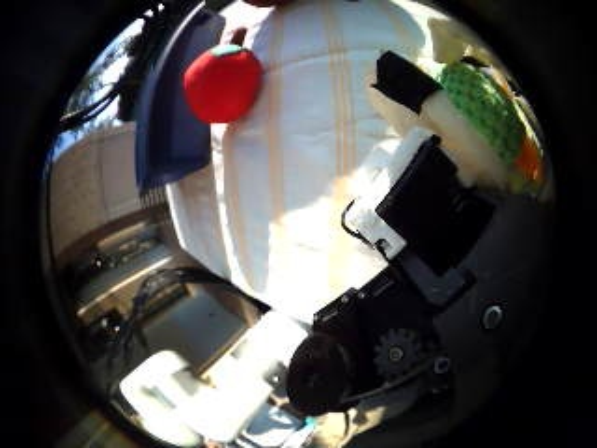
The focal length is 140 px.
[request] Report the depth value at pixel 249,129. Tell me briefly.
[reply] Estimated at 12.8 cm.
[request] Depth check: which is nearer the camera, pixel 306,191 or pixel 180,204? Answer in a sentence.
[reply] The closer one is pixel 306,191.
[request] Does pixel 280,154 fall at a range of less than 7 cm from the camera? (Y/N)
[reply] N
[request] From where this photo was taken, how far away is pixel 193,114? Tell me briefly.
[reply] Around 12.4 cm.
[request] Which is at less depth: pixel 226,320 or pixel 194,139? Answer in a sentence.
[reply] Pixel 194,139 is the nearer one.
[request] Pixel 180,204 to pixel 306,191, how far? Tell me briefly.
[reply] 34.6 cm or so.
